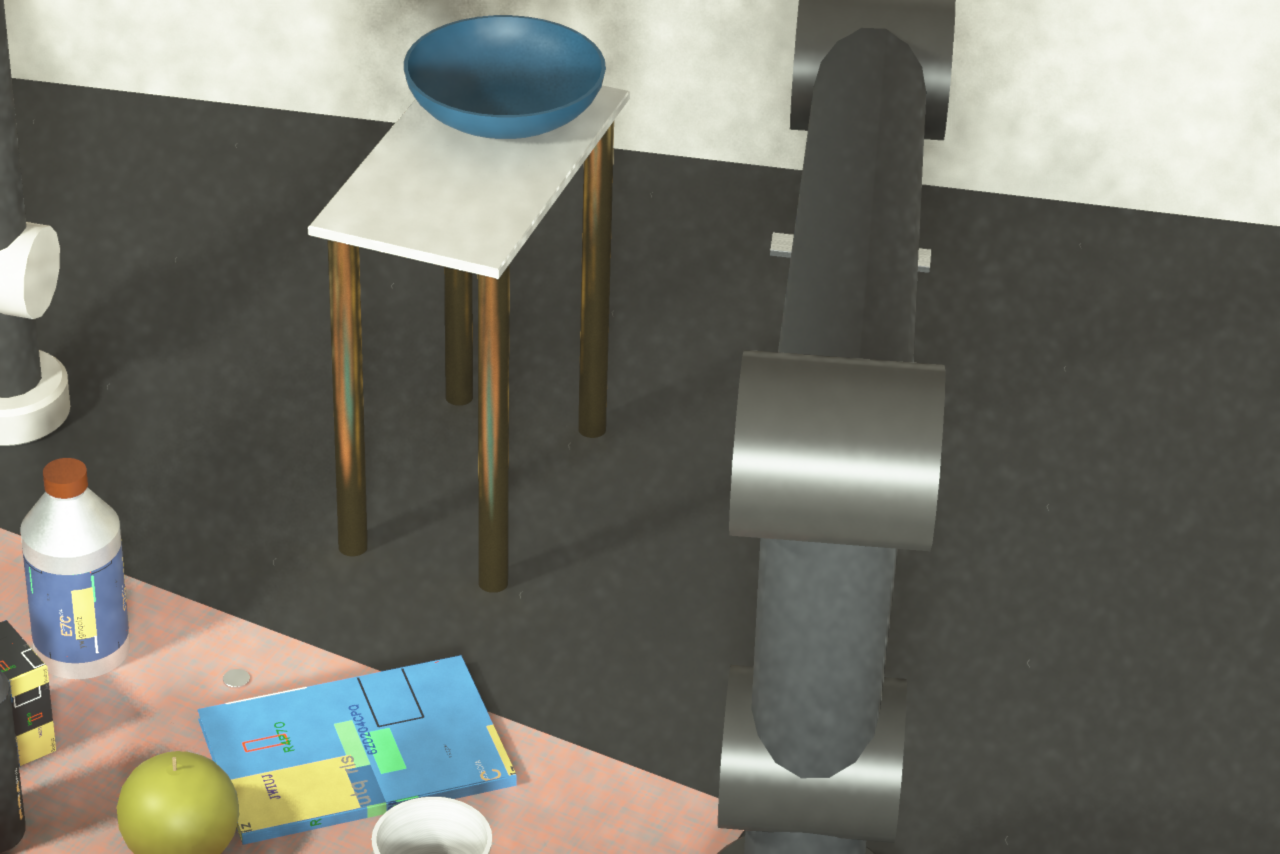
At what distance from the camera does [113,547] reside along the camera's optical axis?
2.28 metres

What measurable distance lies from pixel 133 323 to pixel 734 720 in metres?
0.87

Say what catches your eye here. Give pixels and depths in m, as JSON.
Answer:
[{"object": "coin", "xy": [236, 678], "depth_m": 2.331}, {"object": "bowl", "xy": [504, 75], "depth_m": 2.427}]

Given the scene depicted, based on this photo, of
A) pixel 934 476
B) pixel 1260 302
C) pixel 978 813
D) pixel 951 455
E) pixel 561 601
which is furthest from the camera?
pixel 1260 302

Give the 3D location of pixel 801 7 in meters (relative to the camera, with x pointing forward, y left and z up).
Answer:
(2.308, -0.115, 0.298)

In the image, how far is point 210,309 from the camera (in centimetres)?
270.9

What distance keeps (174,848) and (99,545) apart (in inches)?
9.76

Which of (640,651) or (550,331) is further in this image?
(550,331)

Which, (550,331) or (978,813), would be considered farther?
(550,331)

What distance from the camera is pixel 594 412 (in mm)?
2565

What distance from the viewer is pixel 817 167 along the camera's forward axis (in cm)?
209.7

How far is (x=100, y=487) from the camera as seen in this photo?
2511 mm

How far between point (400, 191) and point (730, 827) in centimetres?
54.1

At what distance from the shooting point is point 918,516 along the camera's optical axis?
175.8 centimetres

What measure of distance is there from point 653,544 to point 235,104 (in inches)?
29.04

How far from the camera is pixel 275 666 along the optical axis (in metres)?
2.35

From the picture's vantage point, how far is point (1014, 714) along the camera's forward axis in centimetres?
232.8

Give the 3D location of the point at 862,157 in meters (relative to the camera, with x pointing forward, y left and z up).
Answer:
(2.083, -0.143, 0.173)
